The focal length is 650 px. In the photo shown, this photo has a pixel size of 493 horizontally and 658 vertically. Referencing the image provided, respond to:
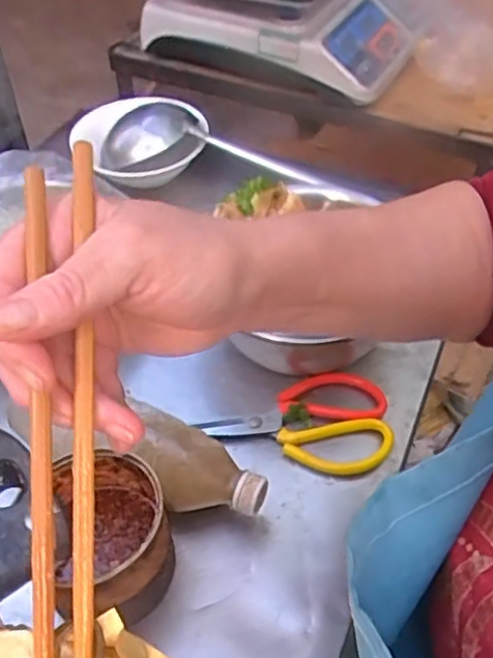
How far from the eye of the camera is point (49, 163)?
0.73 m

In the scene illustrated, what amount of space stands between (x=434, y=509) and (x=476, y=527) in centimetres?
2.7

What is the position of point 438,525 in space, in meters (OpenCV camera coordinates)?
(0.081, 0.083, 0.267)

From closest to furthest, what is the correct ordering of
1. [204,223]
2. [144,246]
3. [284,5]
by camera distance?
[144,246], [204,223], [284,5]

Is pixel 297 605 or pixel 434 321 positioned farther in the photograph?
pixel 297 605

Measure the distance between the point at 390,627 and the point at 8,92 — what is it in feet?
3.24

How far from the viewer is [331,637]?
0.47m

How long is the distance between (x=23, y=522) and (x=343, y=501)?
29.4cm

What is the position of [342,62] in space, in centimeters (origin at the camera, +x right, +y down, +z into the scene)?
(11.6, -31.9, 79.5)

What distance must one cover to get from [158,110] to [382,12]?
13.30 inches

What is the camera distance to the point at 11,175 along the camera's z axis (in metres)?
0.72

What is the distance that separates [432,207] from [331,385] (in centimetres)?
28.4

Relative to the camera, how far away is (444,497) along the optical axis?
0.26 metres

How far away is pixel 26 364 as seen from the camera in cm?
22.2

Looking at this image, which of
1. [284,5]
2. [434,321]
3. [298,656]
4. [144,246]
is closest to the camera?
[144,246]

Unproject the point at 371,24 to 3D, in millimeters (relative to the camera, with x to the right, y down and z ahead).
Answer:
(164, -397, 865)

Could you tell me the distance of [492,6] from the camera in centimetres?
83.8

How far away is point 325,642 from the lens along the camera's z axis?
466 mm

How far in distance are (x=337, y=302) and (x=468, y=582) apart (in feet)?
0.45

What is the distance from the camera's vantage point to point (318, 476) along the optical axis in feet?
1.83

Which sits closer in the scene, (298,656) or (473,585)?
(473,585)

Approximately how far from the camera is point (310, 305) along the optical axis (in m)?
0.30

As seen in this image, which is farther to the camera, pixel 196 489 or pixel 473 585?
pixel 196 489
